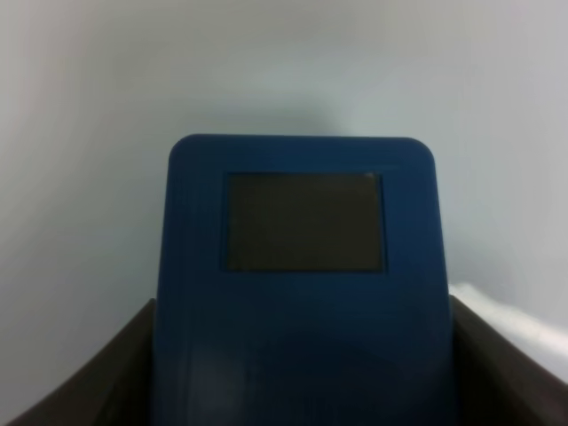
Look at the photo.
<question>Give me the range from the camera to the surface at (318, 112).
1: 173 millimetres
2: 96 millimetres</question>
<answer>1</answer>
<question>The surface at (213, 138) closer than 200 millimetres to the lens?
1: Yes
2: No</question>
<answer>1</answer>
<question>nearer the camera? the surface at (340, 185) or the surface at (28, 299)
1: the surface at (340, 185)
2: the surface at (28, 299)</question>
<answer>1</answer>
<question>How far off is the surface at (65, 217) from whoever took this picture?
1: 24 millimetres
2: 87 millimetres
3: 168 millimetres
4: 45 millimetres</question>
<answer>3</answer>
<question>The surface at (186, 109) — depth?
1: 334 millimetres
2: 1197 millimetres
3: 177 millimetres
4: 632 millimetres</question>
<answer>3</answer>
<question>The surface at (23, 129) closer than 80 millimetres to the lens?
1: No
2: Yes</question>
<answer>1</answer>
